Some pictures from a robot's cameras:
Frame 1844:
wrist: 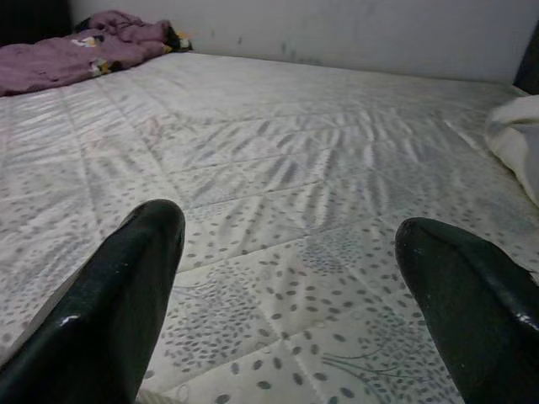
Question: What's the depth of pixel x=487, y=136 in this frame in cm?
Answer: It's roughly 60.7 centimetres from the lens.

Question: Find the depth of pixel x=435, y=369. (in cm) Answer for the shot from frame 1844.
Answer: 24.1 centimetres.

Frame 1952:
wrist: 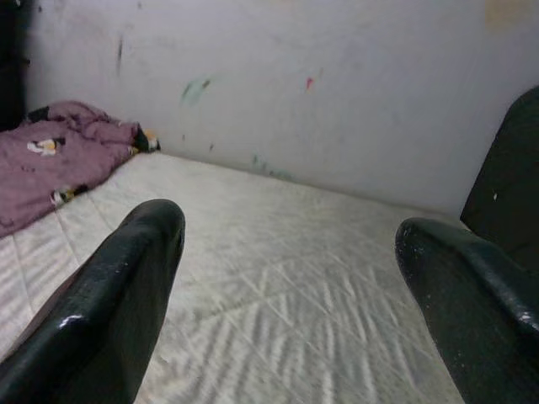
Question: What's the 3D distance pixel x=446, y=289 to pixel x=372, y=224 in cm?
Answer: Estimated: 109.9 centimetres.

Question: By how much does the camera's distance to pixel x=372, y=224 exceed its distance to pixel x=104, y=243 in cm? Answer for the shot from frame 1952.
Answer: Around 105.9 centimetres deeper.

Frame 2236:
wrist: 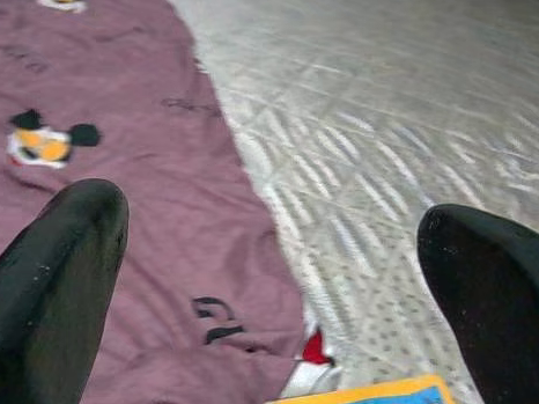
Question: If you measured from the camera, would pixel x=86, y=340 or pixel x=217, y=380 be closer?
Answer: Pretty sure it's pixel x=86, y=340.

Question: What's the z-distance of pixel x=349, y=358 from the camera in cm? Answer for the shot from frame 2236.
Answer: Looks like 47.1 centimetres.

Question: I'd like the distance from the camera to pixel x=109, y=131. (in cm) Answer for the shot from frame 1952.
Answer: I'd estimate 126.8 centimetres.

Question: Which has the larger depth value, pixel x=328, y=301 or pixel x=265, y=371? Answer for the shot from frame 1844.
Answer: My answer is pixel x=328, y=301.

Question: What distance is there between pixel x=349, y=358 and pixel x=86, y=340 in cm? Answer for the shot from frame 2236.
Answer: About 42.5 centimetres.

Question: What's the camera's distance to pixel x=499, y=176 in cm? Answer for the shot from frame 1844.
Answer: It's roughly 54.6 centimetres from the lens.

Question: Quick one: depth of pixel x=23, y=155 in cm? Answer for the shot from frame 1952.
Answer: It's about 102.7 centimetres away.

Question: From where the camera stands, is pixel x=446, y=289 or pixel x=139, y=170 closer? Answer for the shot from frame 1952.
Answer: The closer one is pixel x=446, y=289.

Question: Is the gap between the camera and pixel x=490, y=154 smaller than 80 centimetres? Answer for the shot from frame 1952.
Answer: No

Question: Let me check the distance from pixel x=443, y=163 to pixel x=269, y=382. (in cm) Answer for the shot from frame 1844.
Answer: Just about 49.3 centimetres.

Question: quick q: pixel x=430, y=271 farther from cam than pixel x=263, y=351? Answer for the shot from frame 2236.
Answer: No

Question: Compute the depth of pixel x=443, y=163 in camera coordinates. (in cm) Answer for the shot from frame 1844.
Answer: Looks like 57.9 centimetres.

